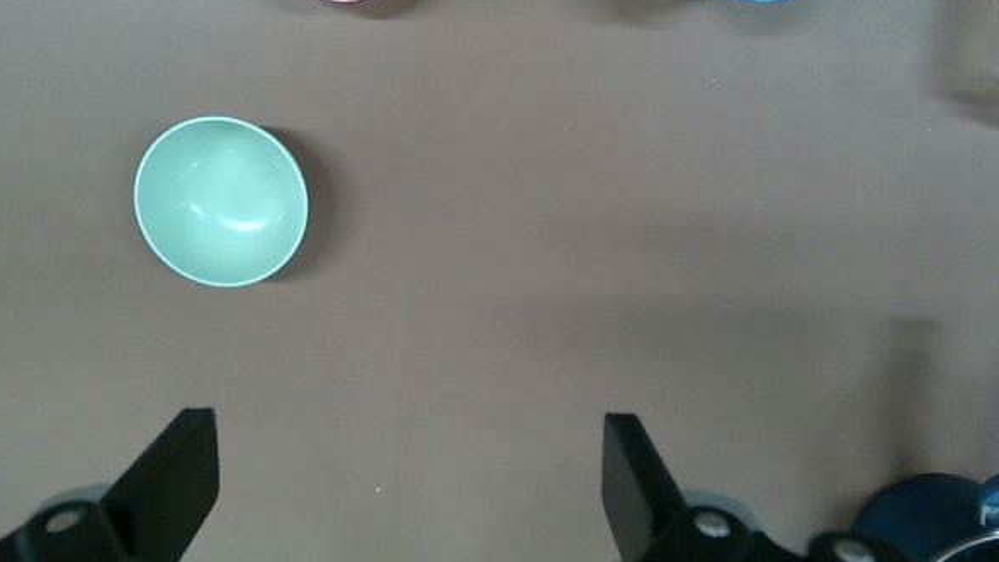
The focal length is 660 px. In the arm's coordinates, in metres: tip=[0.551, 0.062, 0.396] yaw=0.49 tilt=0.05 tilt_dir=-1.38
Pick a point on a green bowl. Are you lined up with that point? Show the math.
Green bowl: pixel (220, 189)
Going straight down, the gripper lands at: (449, 180)
Error right in the image ≈ -0.193 m
Error up in the image ≈ -0.006 m
Image right, in the arm's axes = (cos(yaw), sin(yaw)) = (cos(0.49), sin(0.49)) = (0.882, 0.471)
Image up, in the arm's axes = (-sin(yaw), cos(yaw)) = (-0.471, 0.882)
Move = error right × image right + error up × image up = -0.193 × (0.882, 0.471) + (-0.006) × (-0.471, 0.882) = (-0.167, -0.096) m
Goal = tip + move = (0.551, 0.062) + (-0.167, -0.096) = (0.384, -0.034) m
Length of the move = √((-0.167)² + (-0.096)²) = 0.193 m
Lined up (within 0.02 m)? 0.193 ≥ 0.02, so no
